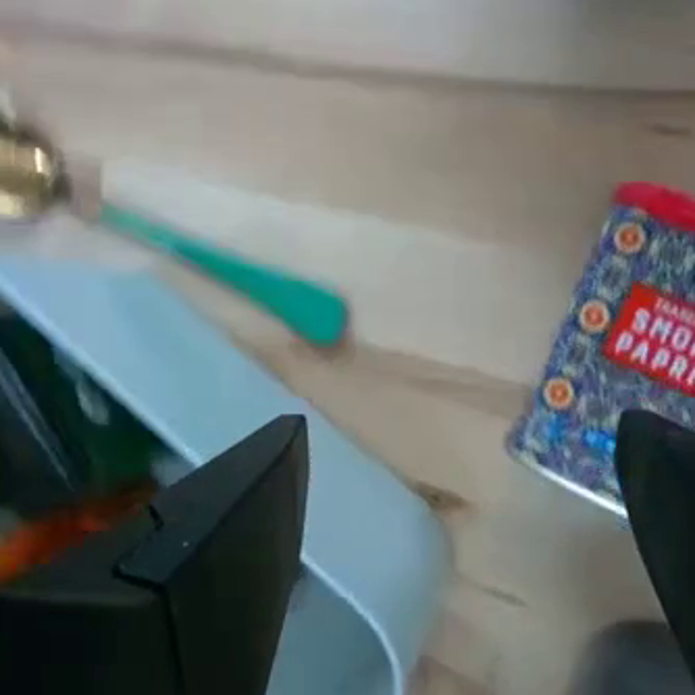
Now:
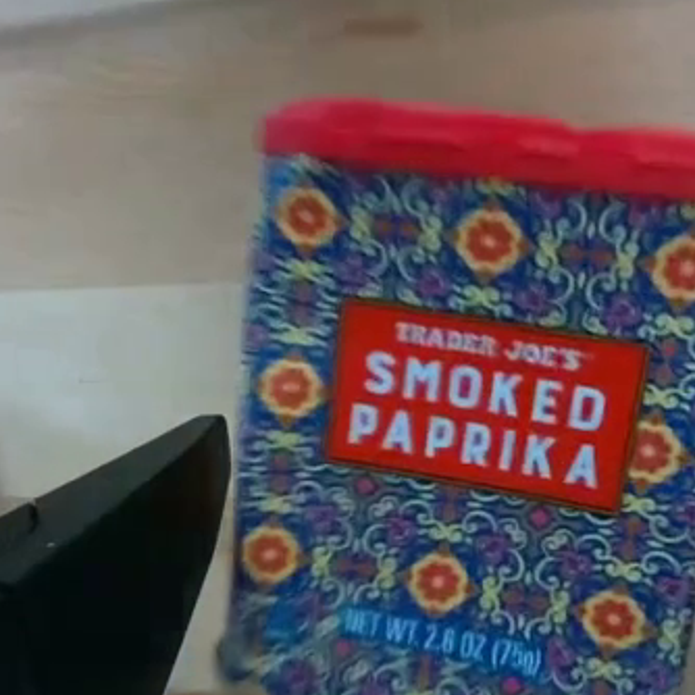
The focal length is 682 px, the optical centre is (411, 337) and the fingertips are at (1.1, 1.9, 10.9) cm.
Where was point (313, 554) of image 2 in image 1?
[580, 399]
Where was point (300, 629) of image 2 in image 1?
[562, 434]
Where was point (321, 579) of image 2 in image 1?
[580, 412]
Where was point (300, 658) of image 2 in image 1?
[558, 448]
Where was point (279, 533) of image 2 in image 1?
[566, 384]
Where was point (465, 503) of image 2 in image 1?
[664, 394]
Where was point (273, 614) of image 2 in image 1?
[550, 423]
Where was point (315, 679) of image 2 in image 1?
[562, 460]
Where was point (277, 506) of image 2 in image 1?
[570, 371]
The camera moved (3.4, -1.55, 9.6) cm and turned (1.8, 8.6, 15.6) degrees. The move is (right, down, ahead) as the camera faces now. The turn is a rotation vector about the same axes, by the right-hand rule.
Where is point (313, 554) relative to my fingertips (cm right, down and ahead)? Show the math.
Match in image 1: (580, 399)
Lens distortion: small
Corrected for the turn = (580, 399) rotated by (-1.8, -8.6, -15.6) degrees = (489, 386)
Shift in x = 489 - 313 = 176 px
Pixels from centre = 489 - 411 = 78 px
Depth = (focal length × move right - pixels from centre × move ahead) / shift = (682 × 3.4 - 78 × 9.6) / 176 = (2318.8 - 748.8) / 176 = 1570 / 176 = 8.9 cm
Right of the camera = (x - centre x) × depth / focal length = (313 - 411) × 8.9 / 682 = -1.3 cm
Down from the camera = (y - centre y) × depth / focal length = (554 - 337) × 8.9 / 682 = 2.8 cm
From the fingertips = (right, down, depth) - fingertips = (-1.3, 2.8, 8.9) - (1.1, 1.9, 10.9) = (-2.4, 0.9, -2.0) cm
If I closed now, would that point be between the fingertips? maybe
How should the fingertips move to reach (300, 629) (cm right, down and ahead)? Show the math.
Match in image 1: (562, 434)
Lens distortion: small
Corrected for the turn = (562, 434) rotated by (-1.8, -8.6, -15.6) degrees = (482, 423)
Shift in y = 423 - 629 = -206 px
Pixels from centre = 423 - 337 = 86 px
Depth = (focal length × move down - pixels from centre × move ahead) / shift = (682 × (-1.55) - 86 × 9.6) / (-206) = (-1057.1 - 825.6) / (-206) = -1882.7 / (-206) = 9.1 cm
Right of the camera = (x - centre x) × depth / focal length = (300 - 411) × 9.1 / 682 = -1.5 cm
Down from the camera = (y - centre y) × depth / focal length = (629 - 337) × 9.1 / 682 = 3.9 cm
From the fingertips = (right, down, depth) - fingertips = (-1.5, 3.9, 9.1) - (1.1, 1.9, 10.9) = (-2.6, 2.0, -1.8) cm
If I closed now, would that point be between the fingertips? maybe
